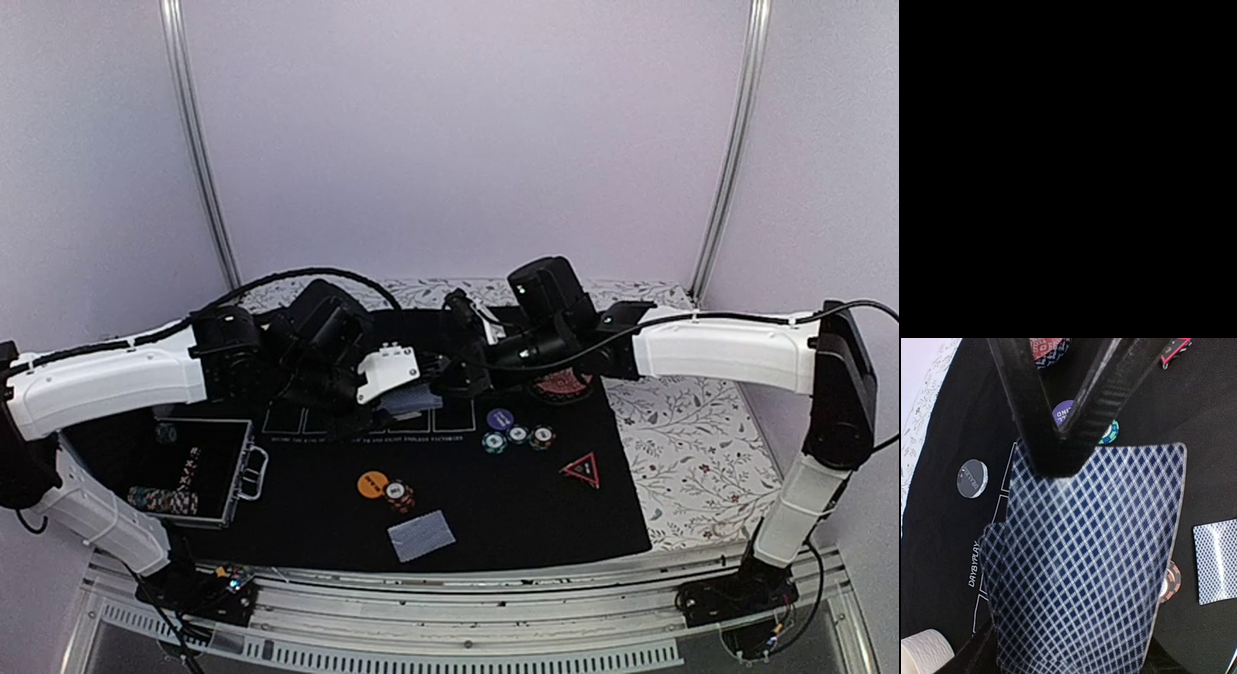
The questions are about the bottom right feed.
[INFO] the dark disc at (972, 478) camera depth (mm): 343
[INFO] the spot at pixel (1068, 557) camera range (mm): 71
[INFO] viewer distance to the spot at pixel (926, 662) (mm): 278
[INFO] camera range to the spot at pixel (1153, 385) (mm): 261
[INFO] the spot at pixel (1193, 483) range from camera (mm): 236
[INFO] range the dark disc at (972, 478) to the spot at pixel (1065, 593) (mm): 317
